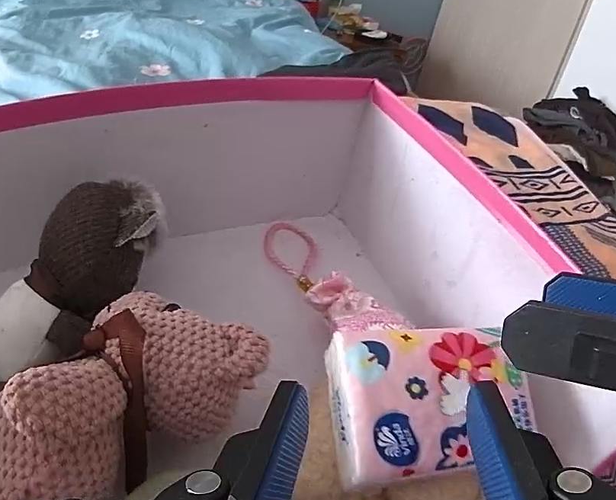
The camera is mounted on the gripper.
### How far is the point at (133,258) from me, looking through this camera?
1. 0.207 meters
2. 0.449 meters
1

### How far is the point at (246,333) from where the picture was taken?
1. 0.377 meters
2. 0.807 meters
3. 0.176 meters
3

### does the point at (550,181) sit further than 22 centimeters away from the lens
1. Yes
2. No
1

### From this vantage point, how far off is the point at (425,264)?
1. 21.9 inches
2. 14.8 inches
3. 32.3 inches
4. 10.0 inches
4

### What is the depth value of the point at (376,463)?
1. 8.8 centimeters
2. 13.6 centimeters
2

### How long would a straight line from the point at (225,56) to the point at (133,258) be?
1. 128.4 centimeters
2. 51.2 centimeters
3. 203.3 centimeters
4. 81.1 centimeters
4

